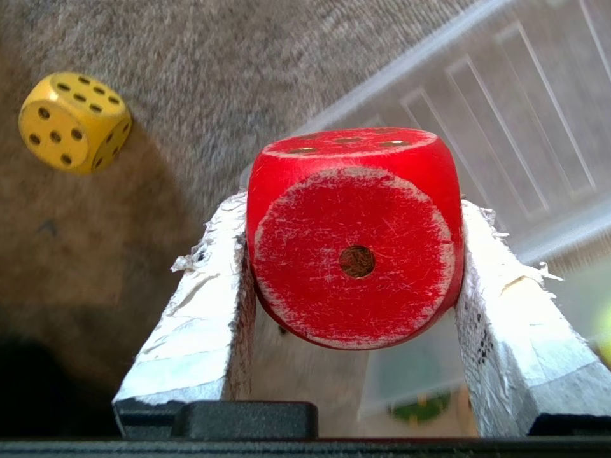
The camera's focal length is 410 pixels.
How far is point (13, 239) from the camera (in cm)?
37.0
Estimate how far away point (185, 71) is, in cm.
28.2
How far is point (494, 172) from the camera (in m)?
0.29
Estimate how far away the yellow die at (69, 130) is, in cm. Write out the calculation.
Real size ≈ 6.6 cm
Opposite edges: (51, 166), (96, 80)
Size in the image = √((96 − 51)² + (166 − 80)²) = 97 px
Distance from the camera = focal length × real size / size in the image = 410 × 6.6 / 97 = 27.9 cm
